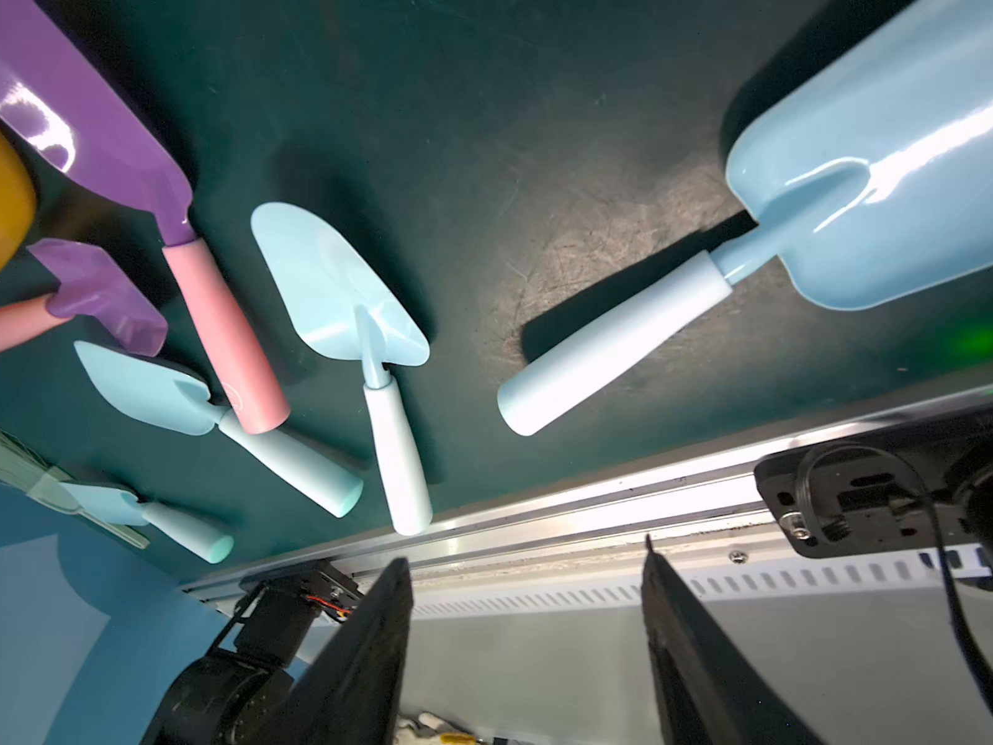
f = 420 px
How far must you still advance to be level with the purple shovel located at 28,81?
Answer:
5.0 inches
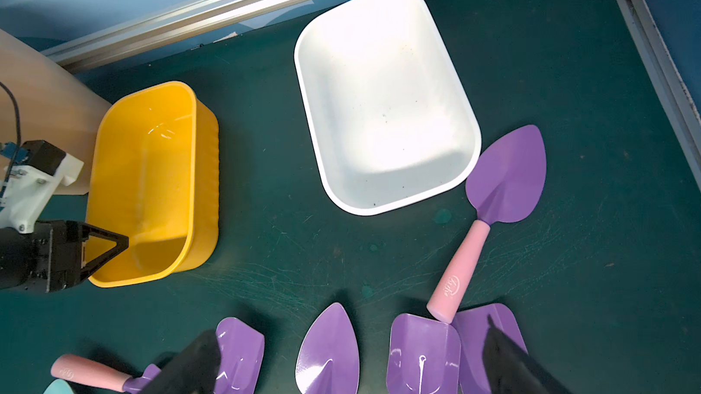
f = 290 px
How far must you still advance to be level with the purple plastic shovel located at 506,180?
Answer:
8.9 inches
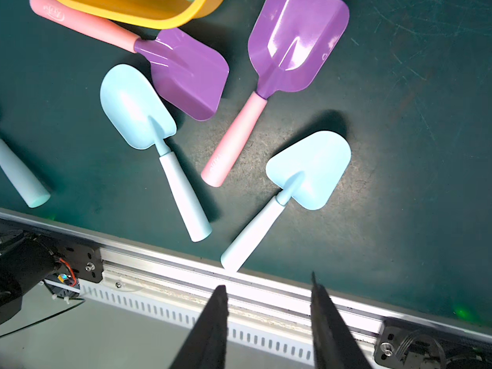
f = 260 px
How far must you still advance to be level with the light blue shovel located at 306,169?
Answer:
6.8 inches
